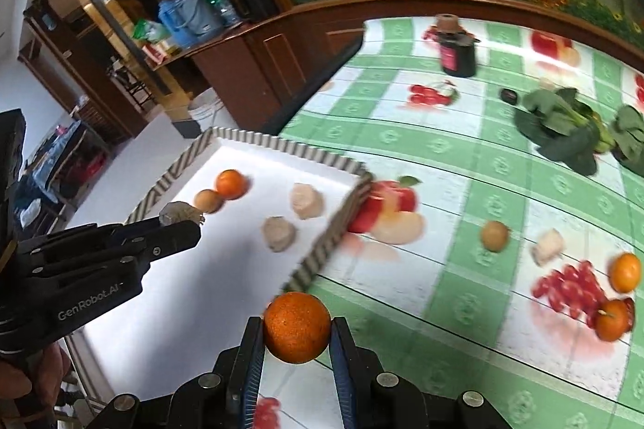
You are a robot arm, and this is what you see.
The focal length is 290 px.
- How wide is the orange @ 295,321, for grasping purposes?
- 27 millimetres
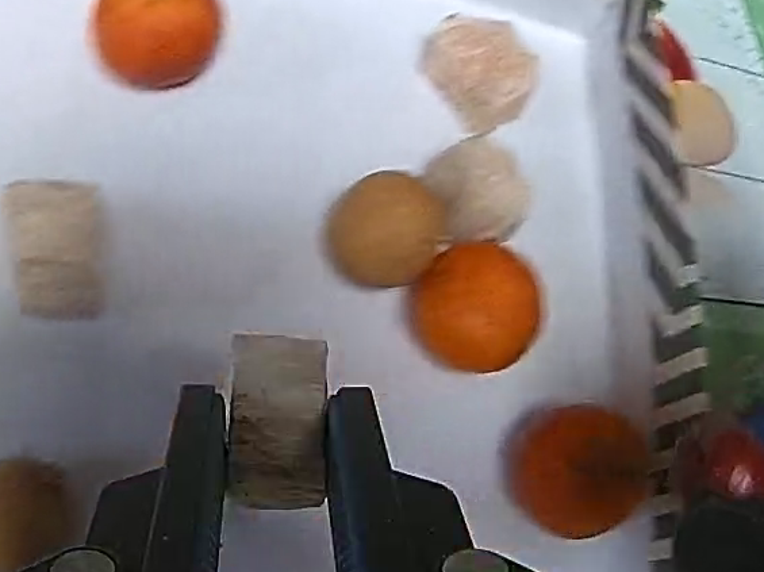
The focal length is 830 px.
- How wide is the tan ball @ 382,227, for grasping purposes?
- 28 millimetres
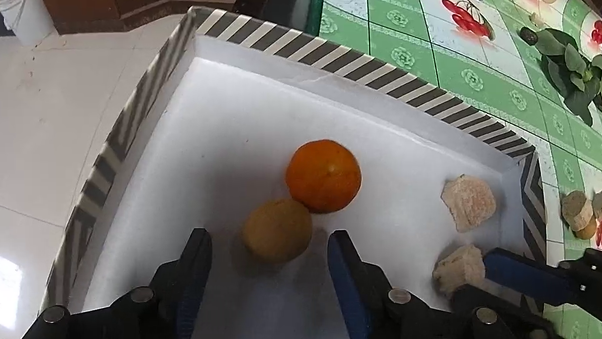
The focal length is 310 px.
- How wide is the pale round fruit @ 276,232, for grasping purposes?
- 28 millimetres
